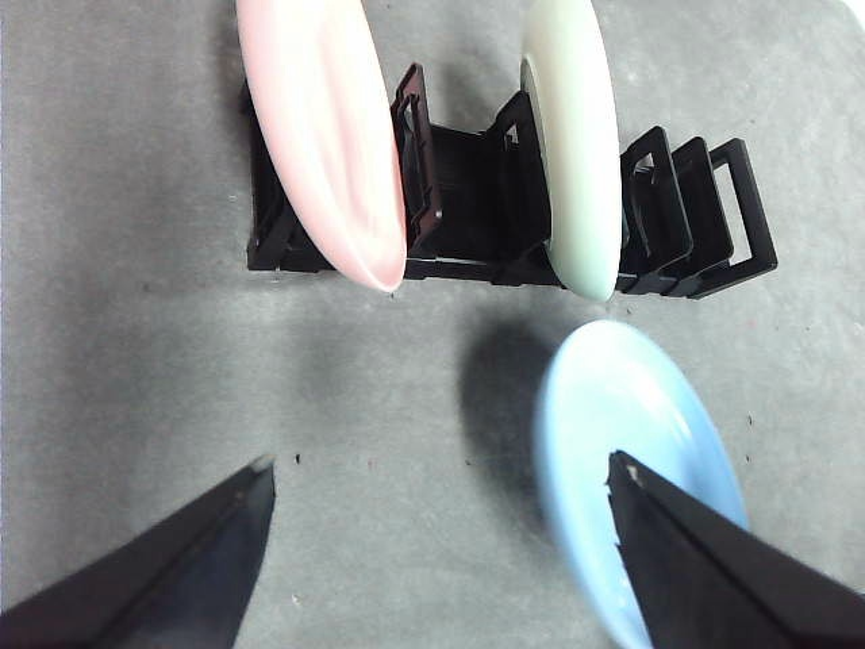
In the picture, is moving to the pink plate located at [299, 61] from the centre a move away from or towards the right edge?
=> away from
To back away from the blue plate located at [614, 392], should the gripper move toward the left or right side of the image?
=> left
